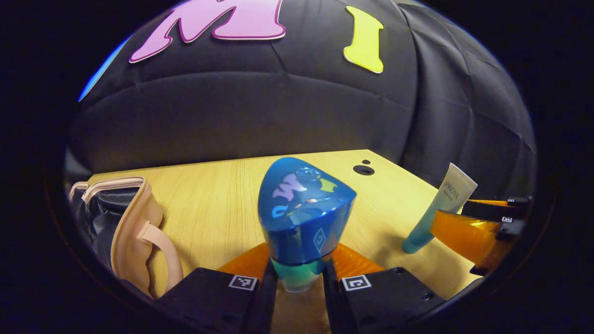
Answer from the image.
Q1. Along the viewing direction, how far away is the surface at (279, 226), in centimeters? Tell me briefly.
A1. Relative to the camera, the surface at (279, 226) sits at a depth of 6.2 centimeters.

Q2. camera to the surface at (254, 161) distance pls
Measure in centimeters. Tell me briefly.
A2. The surface at (254, 161) has a depth from the camera of 36.5 centimeters.

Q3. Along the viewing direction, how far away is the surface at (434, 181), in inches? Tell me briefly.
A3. The distance from the camera to the surface at (434, 181) is 17.9 inches.

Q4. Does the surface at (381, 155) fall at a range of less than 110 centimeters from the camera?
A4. Yes.

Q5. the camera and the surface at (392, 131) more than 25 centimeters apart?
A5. Yes.

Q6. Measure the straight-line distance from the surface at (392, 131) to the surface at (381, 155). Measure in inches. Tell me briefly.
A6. Straight-line distance, the surface at (392, 131) to the surface at (381, 155): 4.3 inches.

